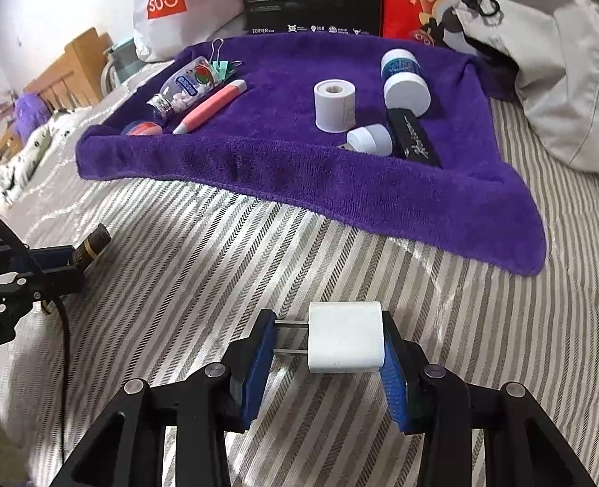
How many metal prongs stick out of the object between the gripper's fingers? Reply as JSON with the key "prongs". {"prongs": 2}
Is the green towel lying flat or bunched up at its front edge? The towel is purple, not green; its front edge is raised or folded.
Q: distance between the spot at pixel (x=412, y=142) and the white plug charger at pixel (x=346, y=337), in cm? 13.1
Depth estimate for the white plug charger at pixel (x=346, y=337), please. [cm] 9.7
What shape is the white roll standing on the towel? It is a short cylinder with a hole through the middle.
